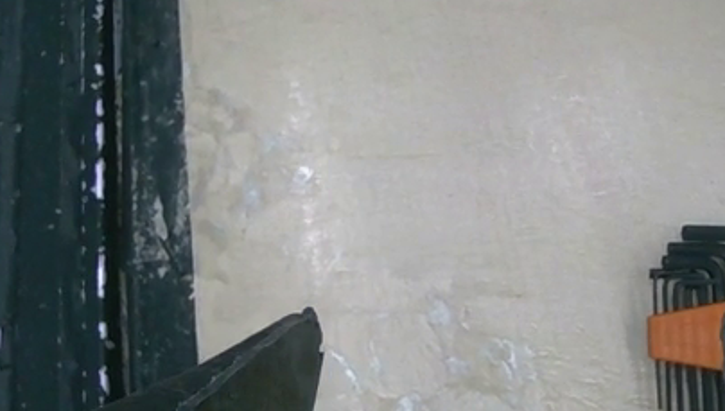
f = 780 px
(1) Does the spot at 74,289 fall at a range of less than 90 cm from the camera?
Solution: Yes
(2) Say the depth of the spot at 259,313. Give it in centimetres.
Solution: Estimated at 35.0 cm.
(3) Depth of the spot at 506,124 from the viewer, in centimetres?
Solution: About 33.5 cm from the camera.
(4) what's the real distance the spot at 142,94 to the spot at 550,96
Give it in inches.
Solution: It comes to 7.8 in.
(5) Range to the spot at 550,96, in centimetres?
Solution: About 33.1 cm from the camera.
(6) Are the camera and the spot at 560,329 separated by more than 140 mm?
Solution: Yes
